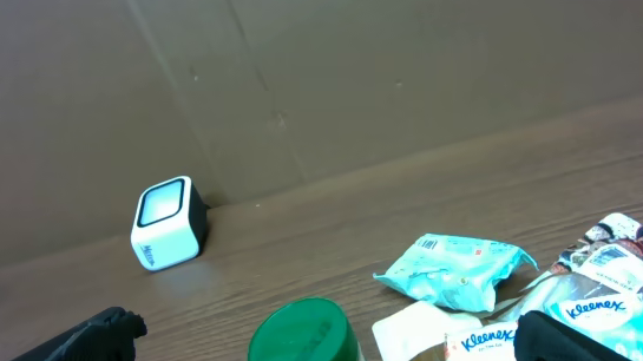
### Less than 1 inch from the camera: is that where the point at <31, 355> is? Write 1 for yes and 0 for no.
0

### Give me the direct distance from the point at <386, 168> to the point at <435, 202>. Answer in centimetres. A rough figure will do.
15 centimetres

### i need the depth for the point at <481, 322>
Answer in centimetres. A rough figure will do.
28 centimetres

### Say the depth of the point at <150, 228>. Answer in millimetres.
545 millimetres

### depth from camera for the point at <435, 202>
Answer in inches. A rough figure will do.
18 inches

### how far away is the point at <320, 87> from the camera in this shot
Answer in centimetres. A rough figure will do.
58 centimetres

